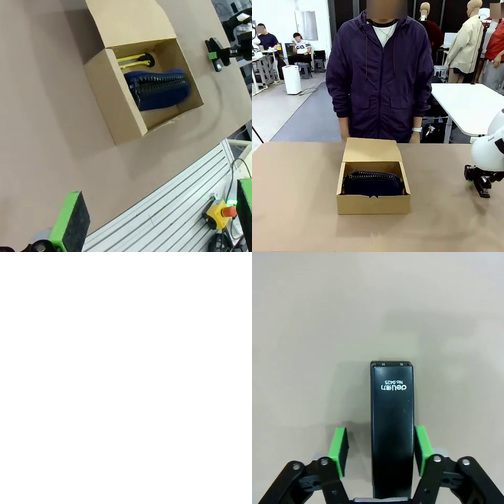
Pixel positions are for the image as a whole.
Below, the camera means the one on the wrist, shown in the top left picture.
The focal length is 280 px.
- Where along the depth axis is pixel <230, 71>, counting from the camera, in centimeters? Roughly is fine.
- roughly 98 centimeters
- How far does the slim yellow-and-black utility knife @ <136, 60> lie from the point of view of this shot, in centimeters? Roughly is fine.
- roughly 67 centimeters
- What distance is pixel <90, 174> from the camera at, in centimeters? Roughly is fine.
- roughly 52 centimeters
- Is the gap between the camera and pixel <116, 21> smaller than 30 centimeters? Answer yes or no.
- no
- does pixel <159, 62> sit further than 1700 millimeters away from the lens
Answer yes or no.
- no
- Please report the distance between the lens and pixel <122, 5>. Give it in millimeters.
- roughly 570 millimeters
